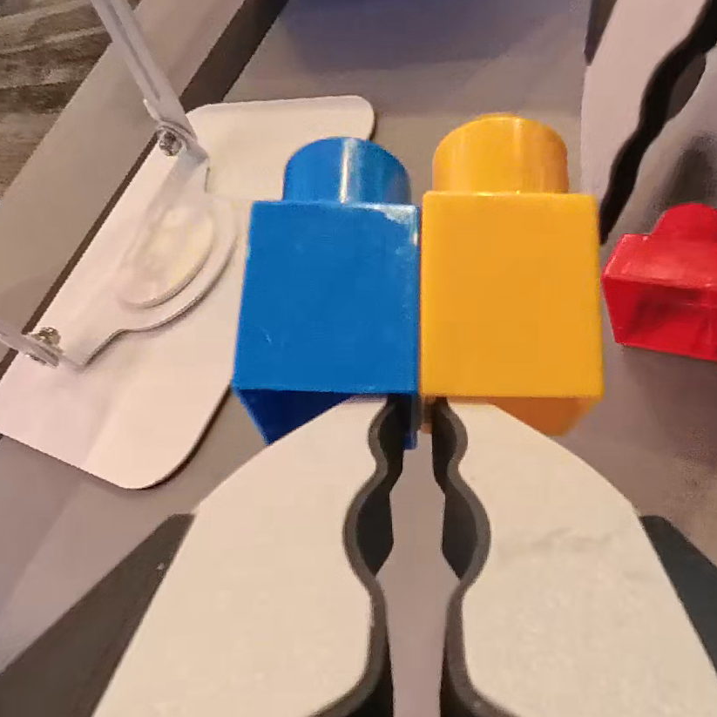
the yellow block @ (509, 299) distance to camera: 12 cm.
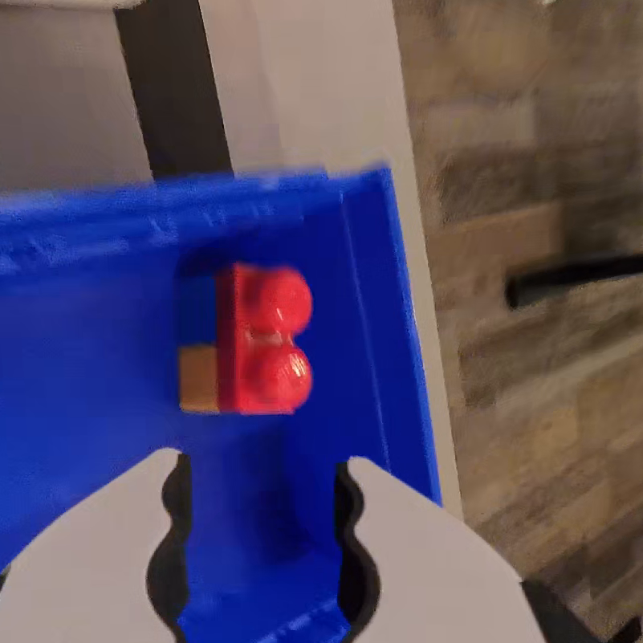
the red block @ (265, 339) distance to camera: 30 cm.
